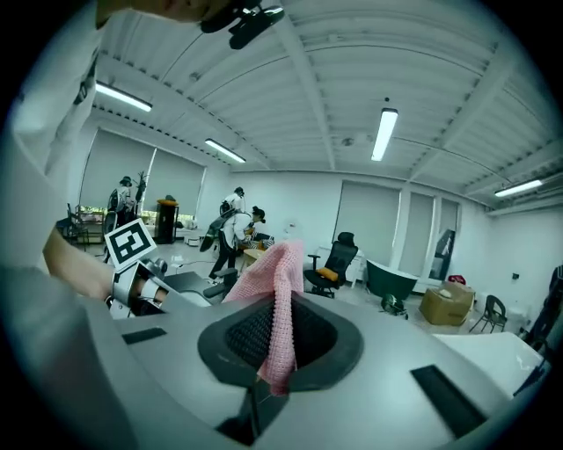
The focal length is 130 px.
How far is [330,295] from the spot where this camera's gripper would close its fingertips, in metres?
2.412

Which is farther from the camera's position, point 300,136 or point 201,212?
point 201,212

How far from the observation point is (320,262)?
9.567 ft

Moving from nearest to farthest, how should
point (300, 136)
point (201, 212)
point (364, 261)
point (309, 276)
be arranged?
point (309, 276), point (300, 136), point (364, 261), point (201, 212)

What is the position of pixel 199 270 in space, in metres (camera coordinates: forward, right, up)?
(2.181, -1.603, -0.841)

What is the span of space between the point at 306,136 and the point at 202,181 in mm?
3480

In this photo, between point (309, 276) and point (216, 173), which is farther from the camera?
point (216, 173)

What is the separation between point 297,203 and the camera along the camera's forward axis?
369.0cm

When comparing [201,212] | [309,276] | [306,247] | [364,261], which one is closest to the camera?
[309,276]

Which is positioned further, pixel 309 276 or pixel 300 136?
pixel 300 136

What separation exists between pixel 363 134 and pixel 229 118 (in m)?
2.357

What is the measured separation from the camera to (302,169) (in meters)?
3.525

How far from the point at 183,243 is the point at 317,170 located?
4300 millimetres

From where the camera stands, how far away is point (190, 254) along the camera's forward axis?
8.988 ft

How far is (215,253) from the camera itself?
321.1cm

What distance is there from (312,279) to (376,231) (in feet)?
7.539

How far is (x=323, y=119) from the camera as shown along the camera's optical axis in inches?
61.55

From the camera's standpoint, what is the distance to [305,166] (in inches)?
137.14

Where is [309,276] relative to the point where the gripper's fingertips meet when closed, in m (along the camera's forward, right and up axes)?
(1.815, 0.381, -0.718)

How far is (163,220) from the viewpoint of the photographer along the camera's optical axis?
9.064 feet

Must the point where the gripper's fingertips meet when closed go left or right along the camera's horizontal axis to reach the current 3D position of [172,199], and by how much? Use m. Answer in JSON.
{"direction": "left", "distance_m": 2.922}

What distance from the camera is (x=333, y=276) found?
1.756m

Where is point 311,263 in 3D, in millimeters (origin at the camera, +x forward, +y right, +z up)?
(2644, 562, -775)

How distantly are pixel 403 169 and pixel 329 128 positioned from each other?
2.106 m

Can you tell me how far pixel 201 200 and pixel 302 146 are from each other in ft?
11.547

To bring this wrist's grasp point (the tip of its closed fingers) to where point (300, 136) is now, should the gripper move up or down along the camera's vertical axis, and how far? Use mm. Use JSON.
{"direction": "up", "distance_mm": 1850}

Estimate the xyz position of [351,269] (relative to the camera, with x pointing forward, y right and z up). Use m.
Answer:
(2.639, 1.456, -0.954)
